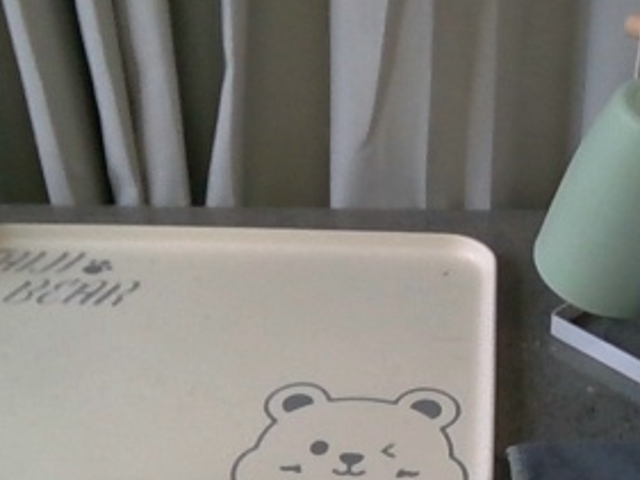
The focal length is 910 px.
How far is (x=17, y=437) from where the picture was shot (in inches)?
18.84

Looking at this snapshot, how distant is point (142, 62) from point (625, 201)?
37.1 cm

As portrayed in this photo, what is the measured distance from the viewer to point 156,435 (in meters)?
0.469

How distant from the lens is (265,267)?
2.006 feet

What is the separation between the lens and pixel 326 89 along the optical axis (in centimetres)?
65.9

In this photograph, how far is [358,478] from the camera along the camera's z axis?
16.72 inches

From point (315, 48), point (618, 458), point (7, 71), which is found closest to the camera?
point (618, 458)

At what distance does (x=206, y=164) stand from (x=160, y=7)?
124 millimetres

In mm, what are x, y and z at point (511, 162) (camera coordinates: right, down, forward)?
(141, -56, 666)

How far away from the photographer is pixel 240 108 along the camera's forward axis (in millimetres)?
666

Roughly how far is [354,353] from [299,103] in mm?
226

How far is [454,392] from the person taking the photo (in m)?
0.477

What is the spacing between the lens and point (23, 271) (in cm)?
62.9

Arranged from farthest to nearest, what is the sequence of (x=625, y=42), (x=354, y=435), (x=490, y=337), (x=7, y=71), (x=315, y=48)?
(x=7, y=71) → (x=315, y=48) → (x=625, y=42) → (x=490, y=337) → (x=354, y=435)

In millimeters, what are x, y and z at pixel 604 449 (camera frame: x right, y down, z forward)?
(136, 100, 417)

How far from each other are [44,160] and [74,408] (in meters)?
0.273

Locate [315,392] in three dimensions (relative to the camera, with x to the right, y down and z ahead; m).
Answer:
(-0.002, 0.083, 0.488)

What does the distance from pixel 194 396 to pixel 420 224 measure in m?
0.236

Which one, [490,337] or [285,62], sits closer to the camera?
[490,337]

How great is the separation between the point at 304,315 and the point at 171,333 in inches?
3.14

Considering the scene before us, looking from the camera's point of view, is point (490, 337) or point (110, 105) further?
point (110, 105)

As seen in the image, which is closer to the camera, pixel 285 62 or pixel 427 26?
pixel 427 26

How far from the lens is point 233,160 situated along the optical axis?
68.7 cm
